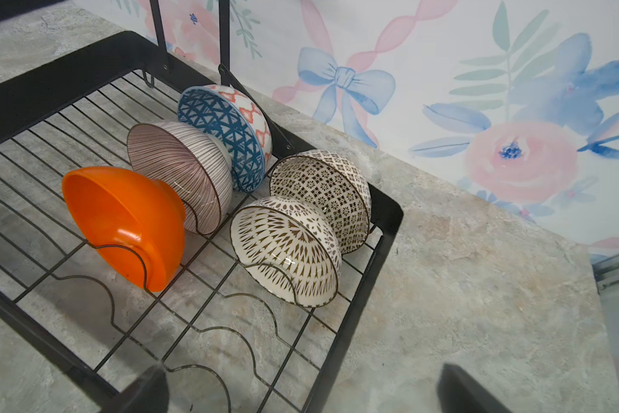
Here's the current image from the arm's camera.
(1) Compute the up-down displacement of the pink striped bowl at (174, 153) from the gripper's pointing axis in the gripper frame. Report lengths in centimetres.
Solution: 0.5 up
(2) How much do the fingers need to go left or right to get in line with the petal-patterned bowl at (285, 242)? Report lengths in centimetres.
Solution: 1.8 to the left
(3) How much further along its pointing direction must the tool tip go to reach the level of the dish rack at (251, 354)? Report lengths in centimetres. Digits only.
Solution: 13.3
(4) find the forward offset of the petal-patterned bowl at (285, 242) from the fingertips along the gripper's pointing direction
Report lengths in centimetres. Digits only.
Solution: 20.6
(5) What is the projected distance from the fingertips to the pink striped bowl at (174, 153) along the approach direction? Report lengths in centimetres. Digits only.
Solution: 24.4
(6) For alignment with the dish rack at (251, 354), is a rightward move of the end effector required?
Solution: no
